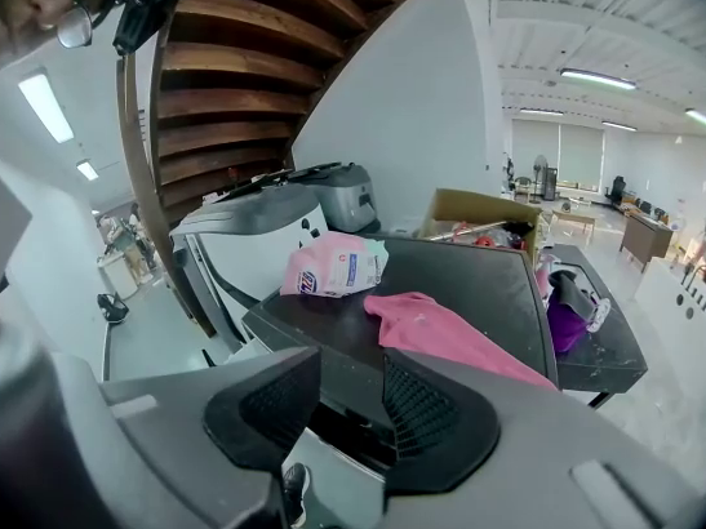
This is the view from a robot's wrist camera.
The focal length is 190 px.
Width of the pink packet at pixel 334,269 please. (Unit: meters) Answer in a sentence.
The pink packet at pixel 334,269 has a width of 0.134 m.

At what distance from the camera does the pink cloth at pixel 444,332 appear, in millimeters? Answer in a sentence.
The pink cloth at pixel 444,332 lies at roughly 280 mm from the camera.

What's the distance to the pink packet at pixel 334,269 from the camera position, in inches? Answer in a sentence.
Seen from the camera, the pink packet at pixel 334,269 lies at a depth of 14.6 in.

